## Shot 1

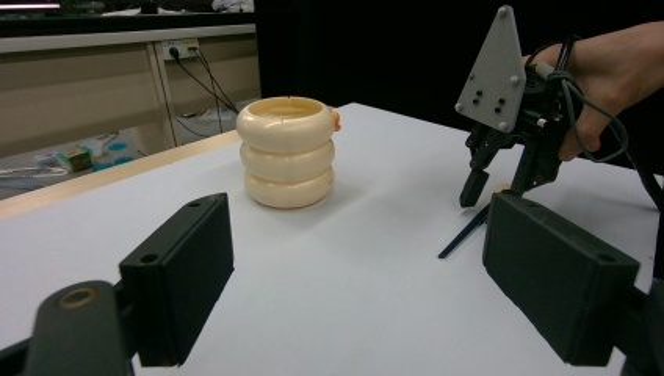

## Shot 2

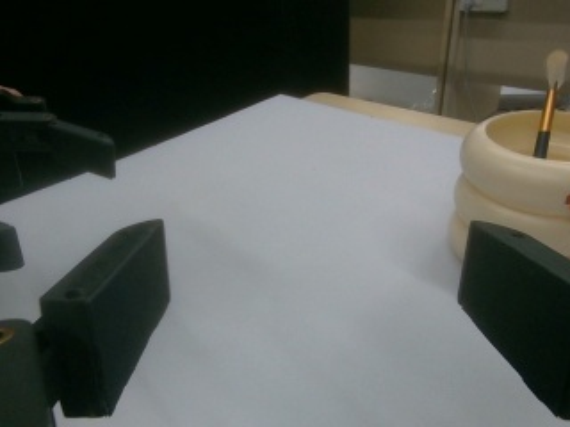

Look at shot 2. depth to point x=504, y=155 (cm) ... 24
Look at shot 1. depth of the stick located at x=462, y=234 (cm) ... 33
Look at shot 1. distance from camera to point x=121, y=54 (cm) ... 139
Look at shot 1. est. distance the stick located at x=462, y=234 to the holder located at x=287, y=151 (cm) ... 19
